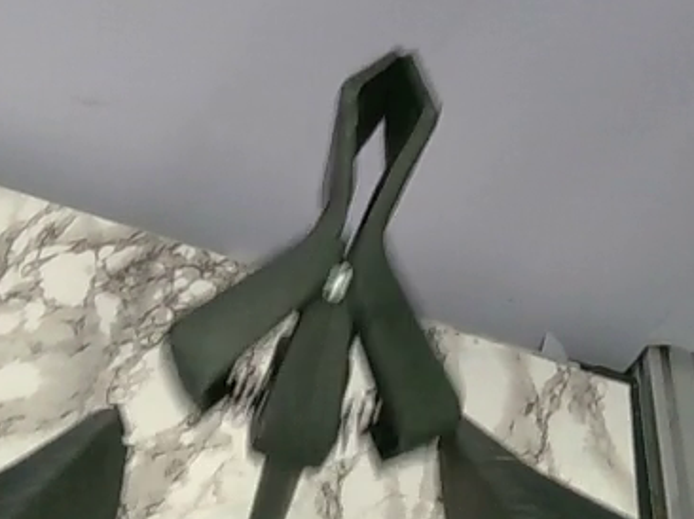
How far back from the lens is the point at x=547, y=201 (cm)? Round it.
Approx. 56 cm
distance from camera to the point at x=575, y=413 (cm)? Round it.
Approx. 55 cm
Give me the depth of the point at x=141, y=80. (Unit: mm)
Approx. 557 mm
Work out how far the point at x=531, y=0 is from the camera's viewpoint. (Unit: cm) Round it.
Approx. 47 cm
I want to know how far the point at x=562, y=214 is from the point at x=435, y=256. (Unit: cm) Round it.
Approx. 10 cm
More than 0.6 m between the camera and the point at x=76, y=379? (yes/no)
No
